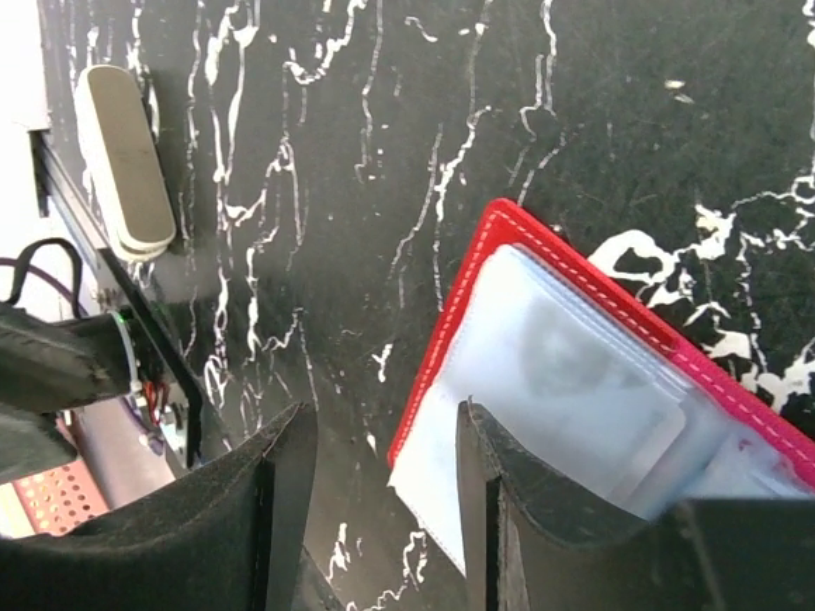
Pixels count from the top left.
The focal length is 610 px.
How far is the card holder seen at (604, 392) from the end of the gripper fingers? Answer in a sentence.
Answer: From the end effector fingertips to the card holder it is 5.3 centimeters.
